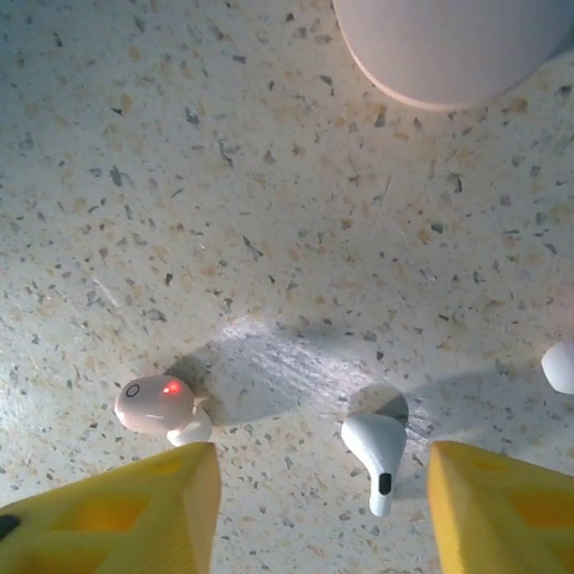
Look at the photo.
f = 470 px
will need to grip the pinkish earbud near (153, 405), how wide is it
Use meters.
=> approx. 0.015 m
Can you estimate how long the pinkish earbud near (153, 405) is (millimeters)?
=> approx. 26 mm
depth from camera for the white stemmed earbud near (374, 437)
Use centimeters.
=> approx. 12.3 cm
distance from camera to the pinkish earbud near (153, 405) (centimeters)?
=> approx. 12.4 cm
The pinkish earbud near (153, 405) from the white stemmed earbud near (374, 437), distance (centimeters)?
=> approx. 5.9 cm
